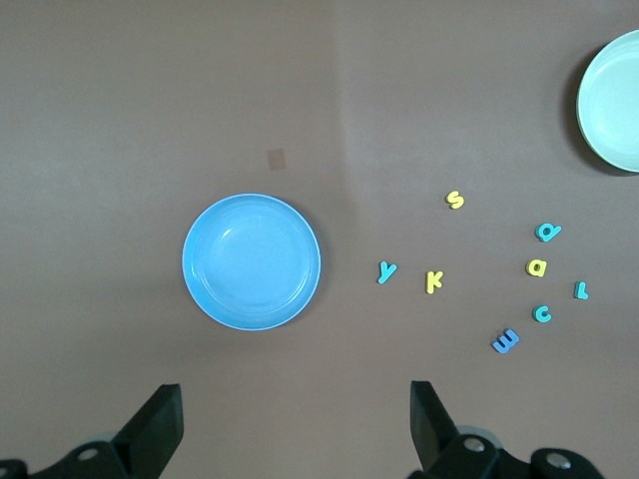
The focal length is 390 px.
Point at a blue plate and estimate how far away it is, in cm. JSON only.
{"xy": [252, 263], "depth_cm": 57.1}
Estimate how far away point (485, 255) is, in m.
0.58
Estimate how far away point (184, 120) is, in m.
0.56
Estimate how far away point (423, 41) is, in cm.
55.2
